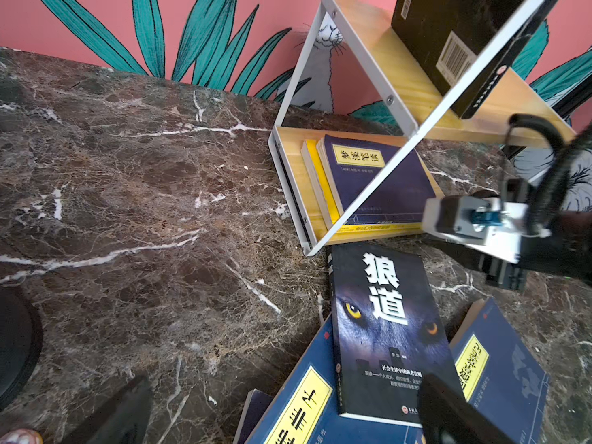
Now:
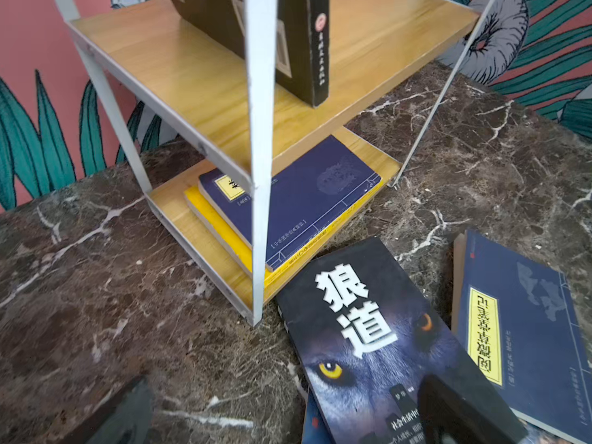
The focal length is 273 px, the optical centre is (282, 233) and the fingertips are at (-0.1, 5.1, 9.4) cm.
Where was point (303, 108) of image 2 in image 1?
[453, 115]
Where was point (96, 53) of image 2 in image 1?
[339, 17]
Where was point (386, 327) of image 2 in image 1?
[402, 313]
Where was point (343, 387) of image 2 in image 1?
[357, 325]
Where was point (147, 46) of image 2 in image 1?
[369, 30]
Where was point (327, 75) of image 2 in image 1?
[480, 104]
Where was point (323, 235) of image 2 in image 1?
[387, 227]
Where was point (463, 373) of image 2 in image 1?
[446, 374]
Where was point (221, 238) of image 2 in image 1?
[317, 183]
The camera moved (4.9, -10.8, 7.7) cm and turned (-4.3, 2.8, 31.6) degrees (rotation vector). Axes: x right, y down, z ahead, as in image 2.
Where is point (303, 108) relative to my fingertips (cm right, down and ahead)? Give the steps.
Same point in image 1: (453, 115)
Lens distortion: small
With the camera's turn undone = (453, 115) rotated by (4.3, -2.8, -31.6) degrees = (349, 22)
Shift in y = 22 − 108 = -86 px
Pixels from centre = 22 − 233 = -211 px
Depth = (focal length × move down − pixels from centre × move ahead) / shift = (273 × (-10.8) − (-211) × 7.7) / (-86) = (-2948.4 − (-1624.7)) / (-86) = -1323.7 / (-86) = 15.4 cm
Right of the camera ≈ 1.2 cm
Down from the camera ≈ -6.6 cm
Offset = (right, down, depth) − fingertips = (1.2, -6.6, 15.4) − (-0.1, 5.1, 9.4) = (1.3, -11.7, 6.0) cm
Between the fingers? no
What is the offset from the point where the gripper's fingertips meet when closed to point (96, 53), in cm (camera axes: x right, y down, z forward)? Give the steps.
Same point in image 1: (339, 17)
Lens distortion: small, but non-square pixels can throw off triangulation
Depth by eye ≈ 18.3 cm
Right of the camera ≈ -12.4 cm
Down from the camera ≈ -11.3 cm
Offset = (right, down, depth) − fingertips = (-12.4, -11.3, 18.3) − (-0.1, 5.1, 9.4) = (-12.3, -16.4, 8.9) cm
Between the fingers? no
